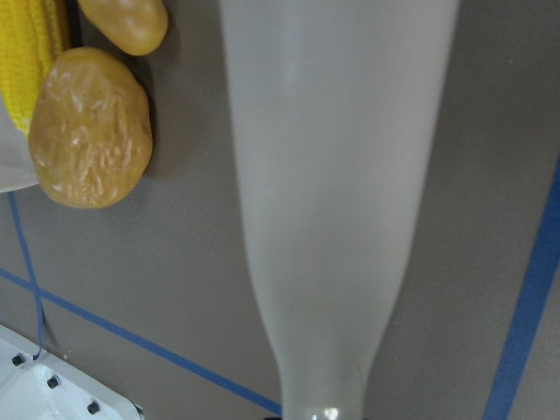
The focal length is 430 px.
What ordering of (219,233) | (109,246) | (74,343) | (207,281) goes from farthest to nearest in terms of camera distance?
(74,343) → (109,246) → (207,281) → (219,233)

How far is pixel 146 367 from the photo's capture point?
35.4 cm

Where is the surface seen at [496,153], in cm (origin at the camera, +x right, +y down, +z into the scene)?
(8.4, -2.2, 16.6)

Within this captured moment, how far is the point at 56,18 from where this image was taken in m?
0.240

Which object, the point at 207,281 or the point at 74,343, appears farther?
the point at 74,343

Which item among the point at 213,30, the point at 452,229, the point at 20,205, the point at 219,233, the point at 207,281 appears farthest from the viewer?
the point at 20,205

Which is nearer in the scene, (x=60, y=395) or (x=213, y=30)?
(x=213, y=30)

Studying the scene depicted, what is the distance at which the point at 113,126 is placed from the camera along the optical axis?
0.221m

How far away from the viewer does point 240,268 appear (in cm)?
25.9

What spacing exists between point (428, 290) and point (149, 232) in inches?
7.28

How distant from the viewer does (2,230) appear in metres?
0.402

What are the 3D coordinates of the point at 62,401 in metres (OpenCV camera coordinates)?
(-0.218, 0.192, 0.426)

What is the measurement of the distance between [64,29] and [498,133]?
23.7cm

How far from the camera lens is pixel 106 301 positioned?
0.351 m

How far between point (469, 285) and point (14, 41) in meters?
0.265

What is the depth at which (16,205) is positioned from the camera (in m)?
0.372

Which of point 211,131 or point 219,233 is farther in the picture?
point 219,233

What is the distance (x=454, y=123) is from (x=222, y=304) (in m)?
0.181

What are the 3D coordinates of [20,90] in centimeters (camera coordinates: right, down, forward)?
(-14.8, -6.8, 24.2)

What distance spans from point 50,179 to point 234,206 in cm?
10.2

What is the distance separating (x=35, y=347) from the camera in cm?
44.7

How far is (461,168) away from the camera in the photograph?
6.87 inches

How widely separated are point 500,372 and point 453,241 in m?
0.067
